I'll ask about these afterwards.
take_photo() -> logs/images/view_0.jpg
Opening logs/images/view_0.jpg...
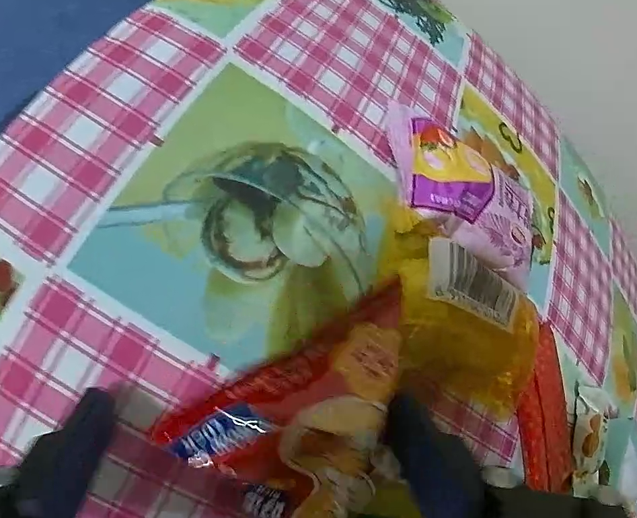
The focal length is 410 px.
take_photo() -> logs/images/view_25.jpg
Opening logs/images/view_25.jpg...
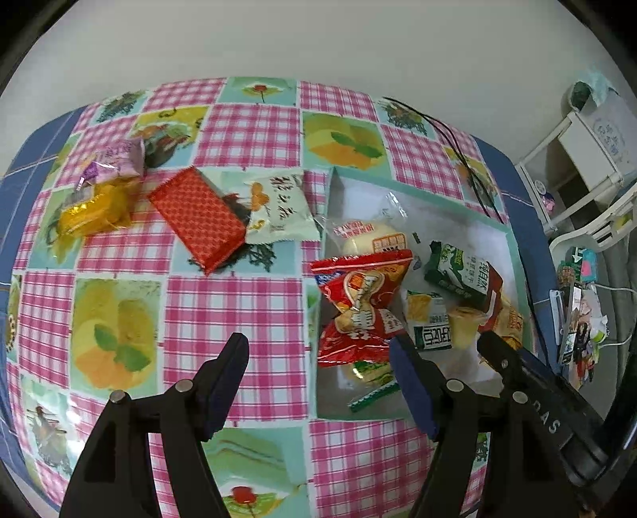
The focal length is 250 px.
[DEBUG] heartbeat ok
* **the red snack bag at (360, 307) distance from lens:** 14.6 centimeters
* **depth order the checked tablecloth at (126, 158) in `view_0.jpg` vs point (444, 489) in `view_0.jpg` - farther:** the checked tablecloth at (126, 158) in `view_0.jpg`
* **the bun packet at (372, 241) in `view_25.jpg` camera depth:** 18.5 centimeters
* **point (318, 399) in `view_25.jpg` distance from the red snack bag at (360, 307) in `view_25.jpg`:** 9.4 centimeters
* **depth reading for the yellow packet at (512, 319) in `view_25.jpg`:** 21.6 centimeters
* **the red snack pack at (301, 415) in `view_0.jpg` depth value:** 9.4 centimeters
